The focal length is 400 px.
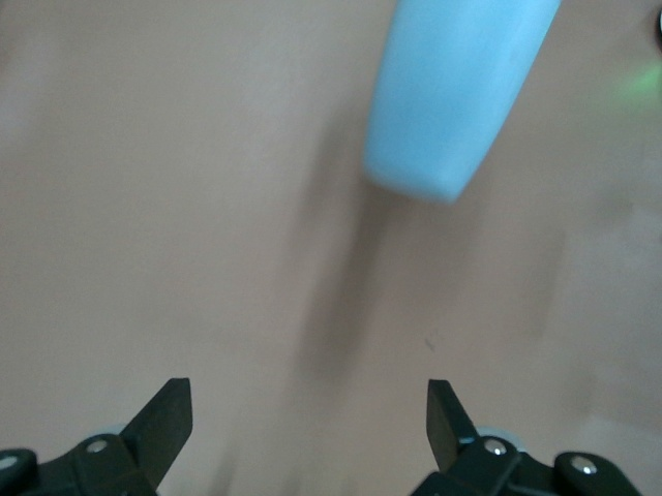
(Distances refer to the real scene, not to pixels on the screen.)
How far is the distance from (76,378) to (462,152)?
0.481 meters

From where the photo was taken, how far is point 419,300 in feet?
1.835

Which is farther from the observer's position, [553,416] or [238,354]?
[553,416]

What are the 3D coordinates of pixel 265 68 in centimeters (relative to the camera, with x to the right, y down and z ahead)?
(-9.4, -25.0, 54.1)

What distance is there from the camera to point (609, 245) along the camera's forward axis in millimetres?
637

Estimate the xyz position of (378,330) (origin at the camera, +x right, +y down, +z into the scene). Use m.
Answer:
(0.059, 0.105, 0.543)

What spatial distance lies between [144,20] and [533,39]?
1.577ft

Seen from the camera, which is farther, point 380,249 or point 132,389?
point 380,249

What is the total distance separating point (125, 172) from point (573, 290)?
2.162 feet

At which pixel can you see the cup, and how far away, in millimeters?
(454, 93), 267 millimeters

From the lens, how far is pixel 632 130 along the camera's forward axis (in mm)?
667

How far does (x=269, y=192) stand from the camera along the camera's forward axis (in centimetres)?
52.8

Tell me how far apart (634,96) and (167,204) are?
2.515 ft

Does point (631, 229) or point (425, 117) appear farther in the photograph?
point (631, 229)

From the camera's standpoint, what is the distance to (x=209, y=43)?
1.732ft

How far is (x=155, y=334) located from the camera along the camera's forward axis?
1.585 ft

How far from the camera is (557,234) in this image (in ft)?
2.026

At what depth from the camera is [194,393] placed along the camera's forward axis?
487 mm
